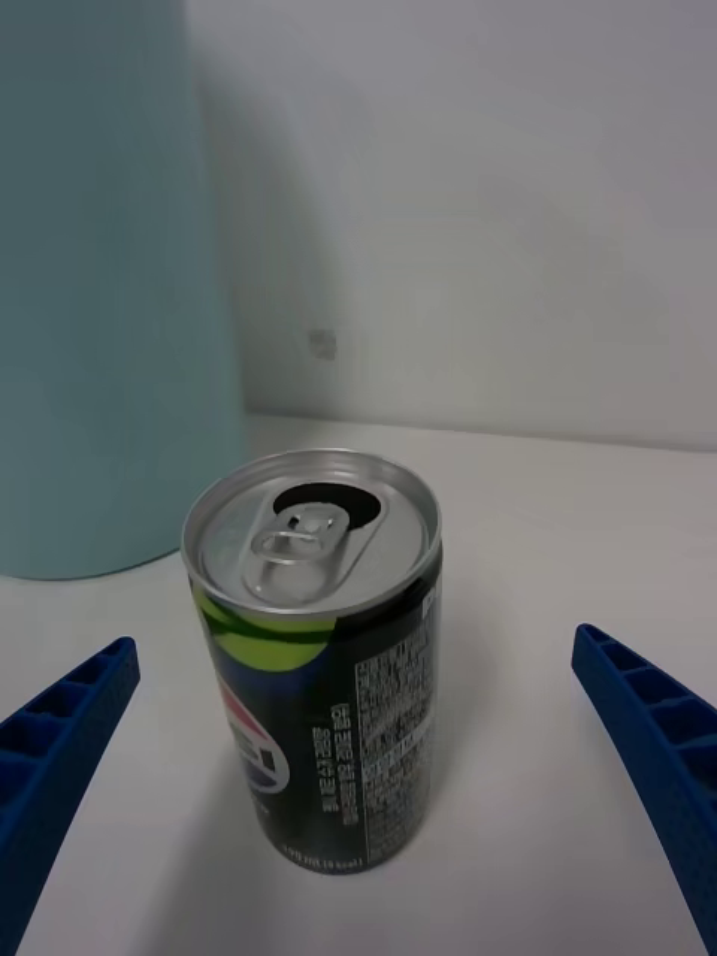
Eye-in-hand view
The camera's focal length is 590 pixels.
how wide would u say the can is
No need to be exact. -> 5 centimeters.
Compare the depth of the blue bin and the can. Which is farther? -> The blue bin.
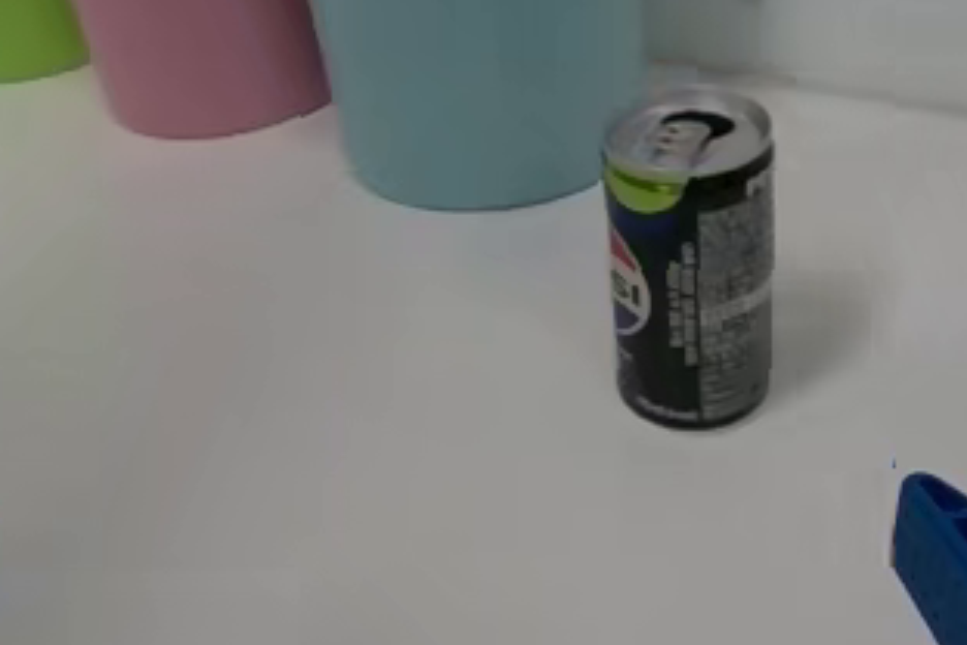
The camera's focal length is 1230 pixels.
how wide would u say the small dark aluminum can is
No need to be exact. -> 5 centimeters.
